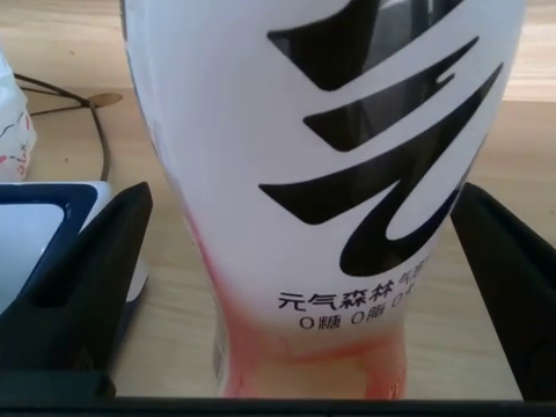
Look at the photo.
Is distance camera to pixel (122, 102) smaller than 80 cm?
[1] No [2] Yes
[2]

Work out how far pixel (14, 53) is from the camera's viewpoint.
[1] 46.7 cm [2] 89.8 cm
[1]

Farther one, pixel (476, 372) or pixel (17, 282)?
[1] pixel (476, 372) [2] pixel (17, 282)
[1]

